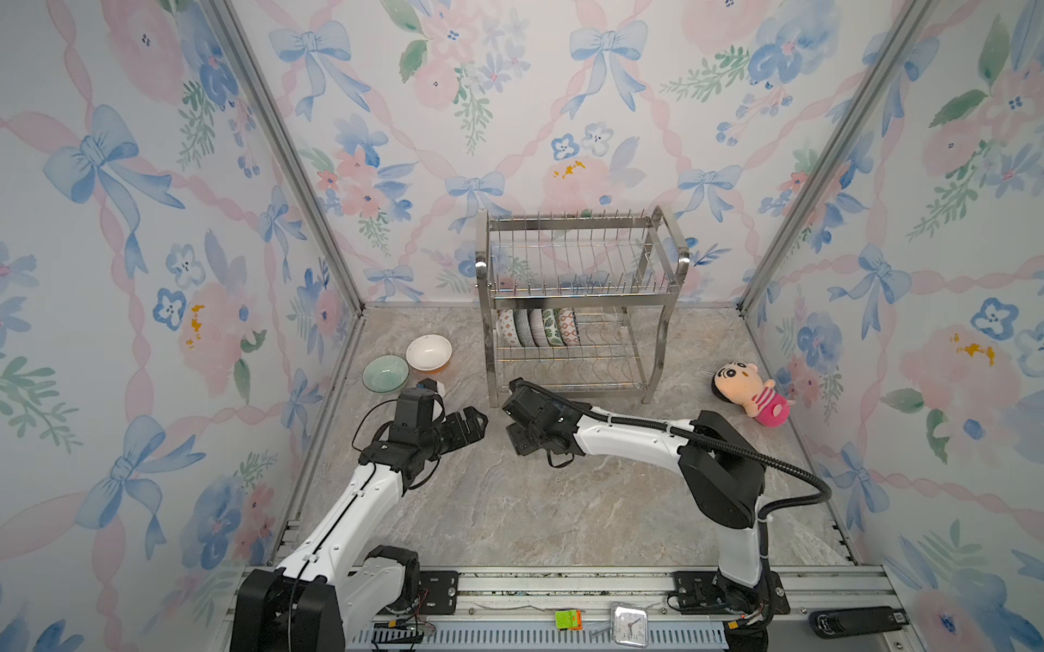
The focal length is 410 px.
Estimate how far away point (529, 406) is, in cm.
70.1
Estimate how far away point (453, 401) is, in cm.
102.0
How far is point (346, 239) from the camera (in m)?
1.097
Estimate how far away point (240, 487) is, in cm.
75.7
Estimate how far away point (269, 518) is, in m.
0.855
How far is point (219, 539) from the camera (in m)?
0.715
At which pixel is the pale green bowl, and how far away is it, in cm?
(383, 374), 104.0 cm
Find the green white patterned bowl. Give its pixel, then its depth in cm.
(507, 320), 102.2 cm
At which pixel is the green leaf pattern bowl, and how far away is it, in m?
(551, 329), 1.020 m
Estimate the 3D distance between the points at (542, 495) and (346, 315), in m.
0.794
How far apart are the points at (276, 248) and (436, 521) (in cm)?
68.0
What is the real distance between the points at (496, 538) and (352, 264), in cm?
83.2
